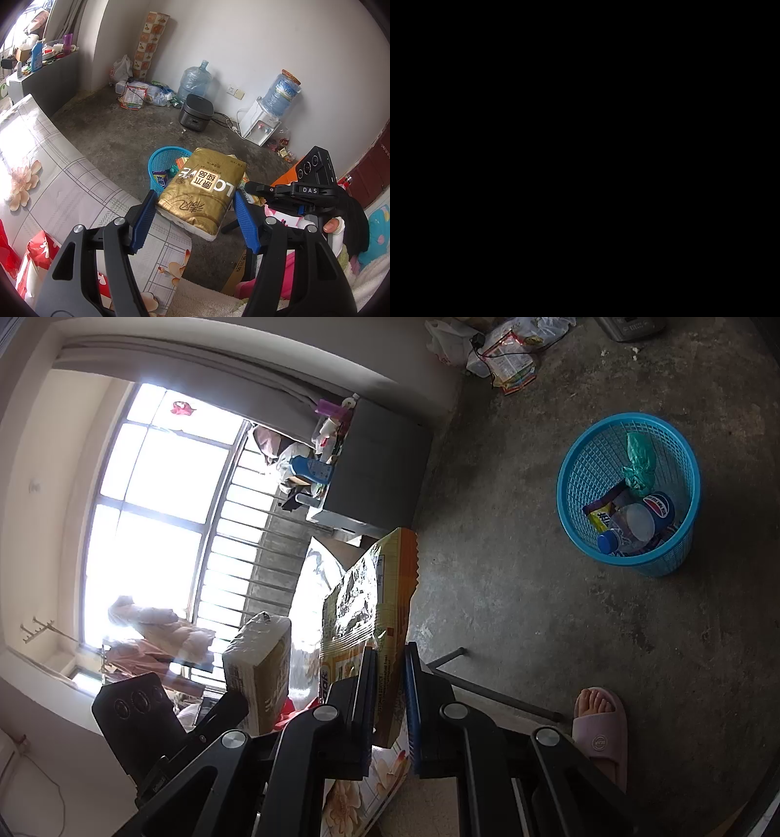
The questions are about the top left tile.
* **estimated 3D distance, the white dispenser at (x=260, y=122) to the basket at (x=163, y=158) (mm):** 1041
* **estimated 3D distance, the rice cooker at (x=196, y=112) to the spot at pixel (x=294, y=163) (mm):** 1466
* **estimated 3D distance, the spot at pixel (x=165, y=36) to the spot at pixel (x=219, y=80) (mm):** 733
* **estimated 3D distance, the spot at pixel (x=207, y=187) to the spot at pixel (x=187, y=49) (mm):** 1524
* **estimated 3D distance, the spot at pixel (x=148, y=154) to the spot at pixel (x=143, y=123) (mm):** 287
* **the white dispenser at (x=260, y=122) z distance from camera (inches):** 52.0
